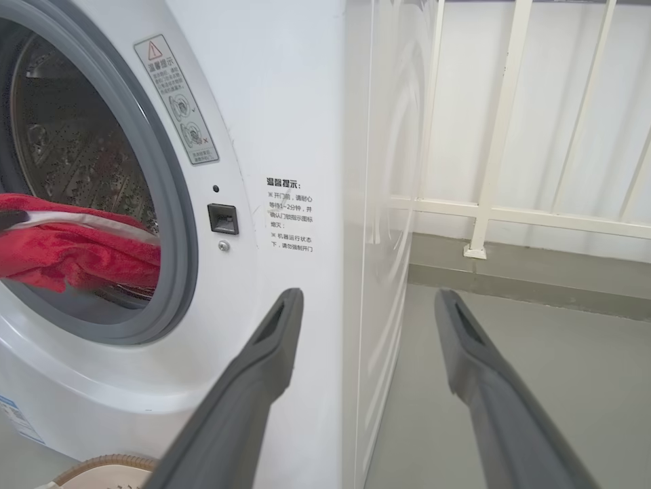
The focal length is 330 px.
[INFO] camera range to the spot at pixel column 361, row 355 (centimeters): 31.5
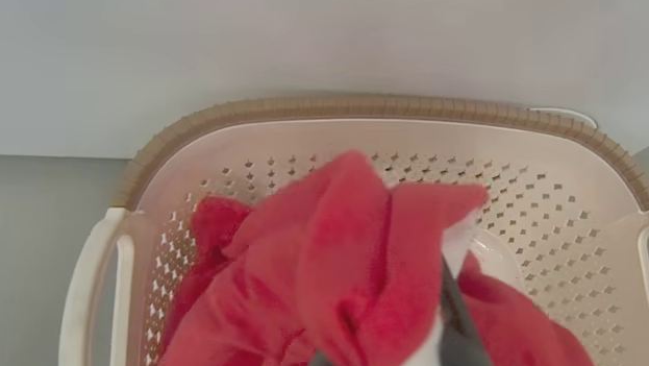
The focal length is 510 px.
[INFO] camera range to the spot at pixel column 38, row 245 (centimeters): 38.4
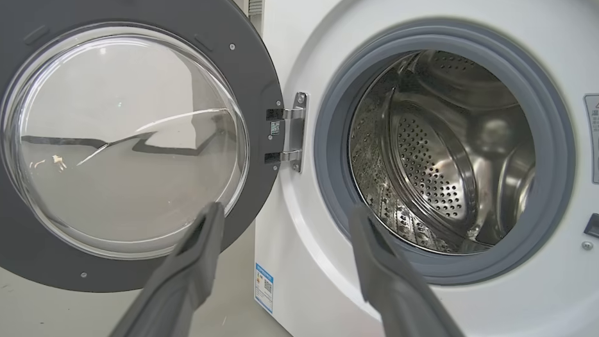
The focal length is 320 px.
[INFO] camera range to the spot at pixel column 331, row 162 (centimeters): 56.0
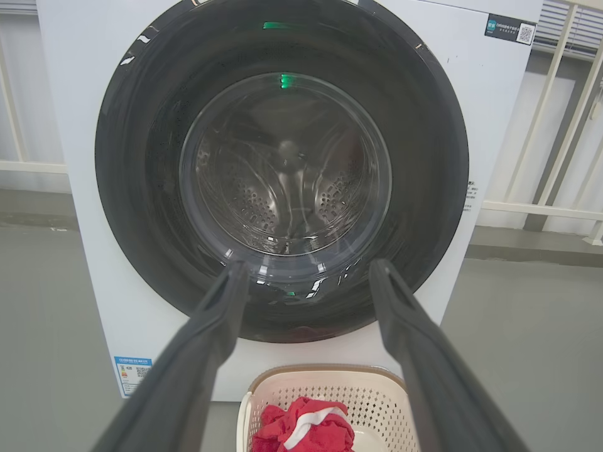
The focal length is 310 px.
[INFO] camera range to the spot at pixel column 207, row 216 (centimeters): 48.4
